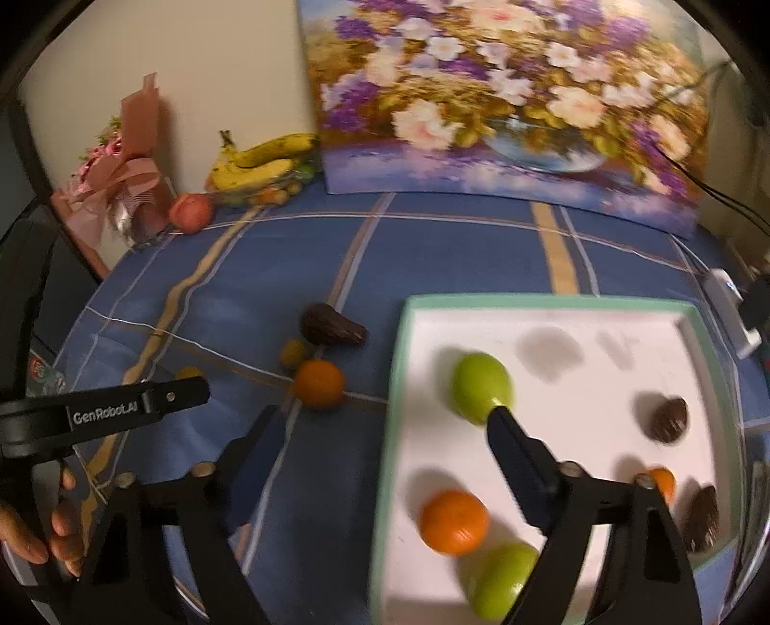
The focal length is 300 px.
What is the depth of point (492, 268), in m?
0.25
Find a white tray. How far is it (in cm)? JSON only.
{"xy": [589, 365], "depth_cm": 18.4}
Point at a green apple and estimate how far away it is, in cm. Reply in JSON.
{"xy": [482, 385], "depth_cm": 15.9}
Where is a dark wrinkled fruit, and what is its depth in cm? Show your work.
Position in the image: (322, 326)
Opposite edges: (302, 313), (355, 345)
Size in the image = √((355 - 302)² + (345 - 313)²) = 62 px
True size ≈ 4.8 cm
Distance from the camera = focal length · true size / size in the image = 300 · 4.8 / 62 = 23.2 cm
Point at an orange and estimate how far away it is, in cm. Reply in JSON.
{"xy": [453, 521], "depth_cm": 12.0}
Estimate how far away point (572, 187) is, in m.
0.29
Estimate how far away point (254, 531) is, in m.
0.15
